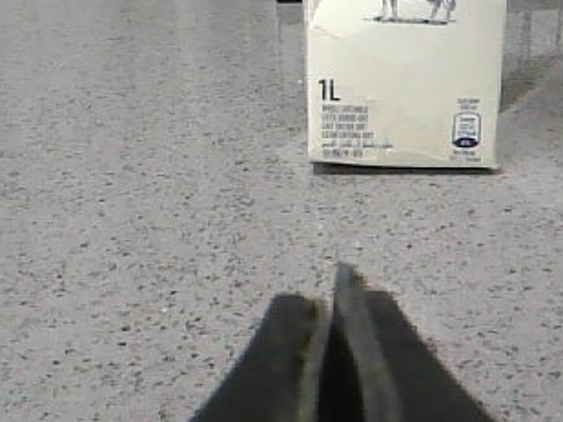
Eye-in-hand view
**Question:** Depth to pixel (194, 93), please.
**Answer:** Approx. 44.4 cm.

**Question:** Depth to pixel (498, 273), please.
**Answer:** Approx. 28.3 cm.

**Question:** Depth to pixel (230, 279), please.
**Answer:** Approx. 29.0 cm.

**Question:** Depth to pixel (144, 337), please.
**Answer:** Approx. 26.5 cm.

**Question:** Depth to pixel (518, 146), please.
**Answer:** Approx. 36.7 cm.

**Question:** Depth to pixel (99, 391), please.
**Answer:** Approx. 24.5 cm.

